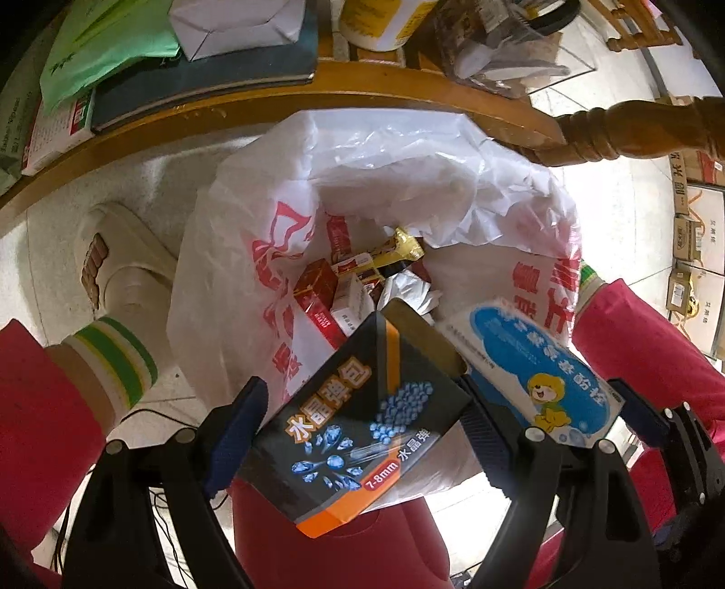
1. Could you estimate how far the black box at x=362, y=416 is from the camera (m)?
0.090
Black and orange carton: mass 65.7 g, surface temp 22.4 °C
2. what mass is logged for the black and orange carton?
The logged mass is 65.7 g.
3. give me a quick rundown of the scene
A black gripper is over an open white plastic bag with red printing, with a black and orange carton and a blue and white carton in front of it. Small boxes and wrappers are inside the bag. Someone in red clothing is around it, with a wooden shelf of packages at the top and cardboard boxes on the right.
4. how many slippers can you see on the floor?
One
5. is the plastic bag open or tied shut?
Open
